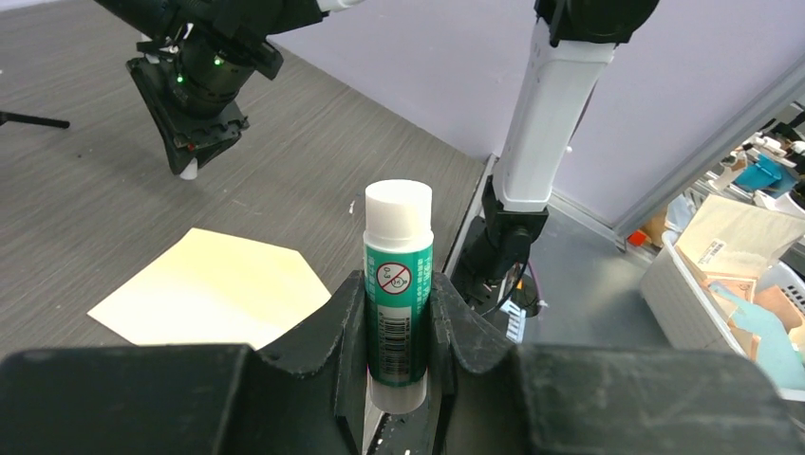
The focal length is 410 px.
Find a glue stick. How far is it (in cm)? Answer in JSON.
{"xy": [398, 236], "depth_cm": 10.5}
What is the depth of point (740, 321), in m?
0.639
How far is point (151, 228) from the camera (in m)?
0.436
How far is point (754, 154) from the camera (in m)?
1.197
